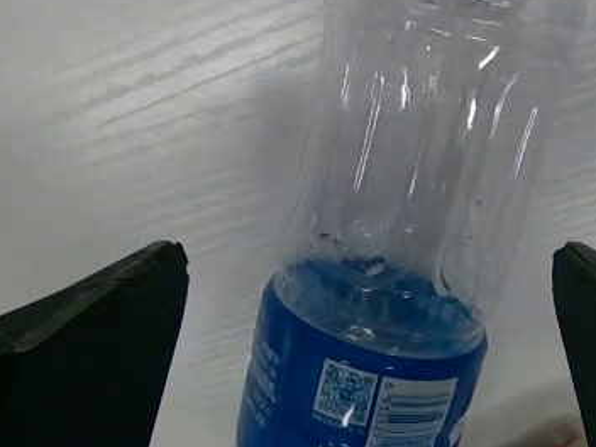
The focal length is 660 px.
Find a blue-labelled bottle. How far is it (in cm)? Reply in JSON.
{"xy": [446, 34], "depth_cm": 19.9}
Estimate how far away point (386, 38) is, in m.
0.199
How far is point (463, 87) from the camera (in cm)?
20.3
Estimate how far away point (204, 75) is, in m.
0.200
